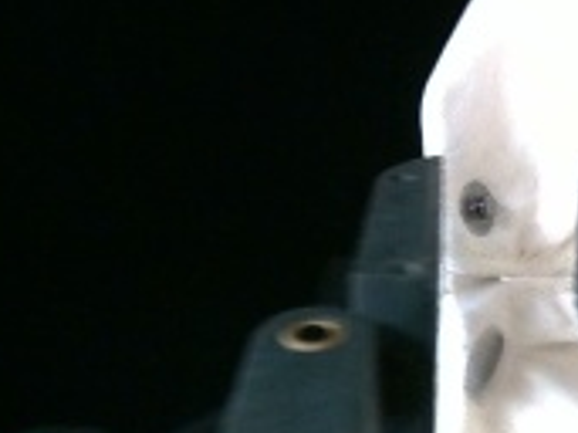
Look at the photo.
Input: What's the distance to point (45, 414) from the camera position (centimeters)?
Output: 116.2 cm
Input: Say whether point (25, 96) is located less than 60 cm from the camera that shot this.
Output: nope
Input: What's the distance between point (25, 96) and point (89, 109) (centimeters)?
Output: 7.9 cm
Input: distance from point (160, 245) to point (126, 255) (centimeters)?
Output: 4.8 cm
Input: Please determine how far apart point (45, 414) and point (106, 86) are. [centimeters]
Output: 47.7 cm
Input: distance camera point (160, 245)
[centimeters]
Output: 115.6 cm
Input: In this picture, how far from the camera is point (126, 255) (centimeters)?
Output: 114.6 cm
